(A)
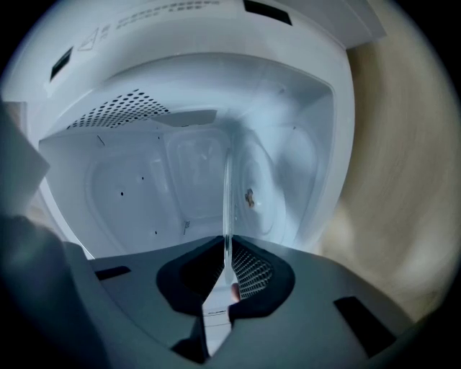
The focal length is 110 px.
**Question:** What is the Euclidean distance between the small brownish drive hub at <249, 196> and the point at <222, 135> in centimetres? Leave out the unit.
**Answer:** 16.4

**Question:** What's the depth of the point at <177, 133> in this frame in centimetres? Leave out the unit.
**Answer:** 24.0

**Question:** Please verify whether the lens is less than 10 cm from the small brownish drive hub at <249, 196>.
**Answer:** no

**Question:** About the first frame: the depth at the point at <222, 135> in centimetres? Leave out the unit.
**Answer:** 26.0

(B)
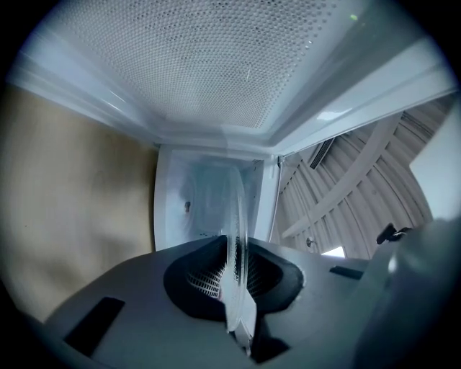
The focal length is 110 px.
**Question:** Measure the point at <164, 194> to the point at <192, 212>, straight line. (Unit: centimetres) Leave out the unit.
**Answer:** 19.0

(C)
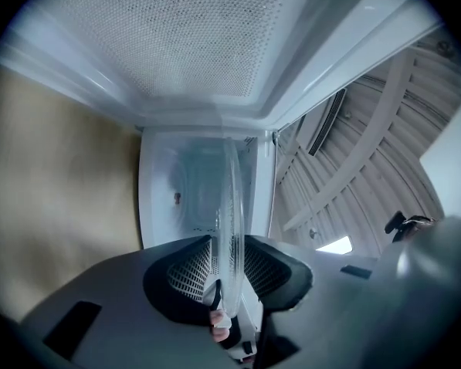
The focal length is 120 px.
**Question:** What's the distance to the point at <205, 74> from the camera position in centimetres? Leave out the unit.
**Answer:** 7.3

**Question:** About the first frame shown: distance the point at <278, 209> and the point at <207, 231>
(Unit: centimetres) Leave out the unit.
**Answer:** 26.2

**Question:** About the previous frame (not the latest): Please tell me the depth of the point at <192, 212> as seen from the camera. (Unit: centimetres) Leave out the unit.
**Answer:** 36.1

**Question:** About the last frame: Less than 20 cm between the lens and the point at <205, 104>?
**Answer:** yes

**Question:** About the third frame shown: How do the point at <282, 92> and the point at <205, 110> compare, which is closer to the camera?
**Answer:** point at <282, 92>

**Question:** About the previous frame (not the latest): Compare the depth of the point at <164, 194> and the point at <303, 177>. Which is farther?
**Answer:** point at <303, 177>

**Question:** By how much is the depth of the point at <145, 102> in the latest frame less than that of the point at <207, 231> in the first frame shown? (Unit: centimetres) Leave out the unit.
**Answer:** 21.8

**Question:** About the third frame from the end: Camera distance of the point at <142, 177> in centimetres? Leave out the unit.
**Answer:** 17.4

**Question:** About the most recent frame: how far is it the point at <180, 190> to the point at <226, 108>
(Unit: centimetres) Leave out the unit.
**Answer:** 27.0

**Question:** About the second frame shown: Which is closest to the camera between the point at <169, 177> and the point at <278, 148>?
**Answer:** point at <278, 148>

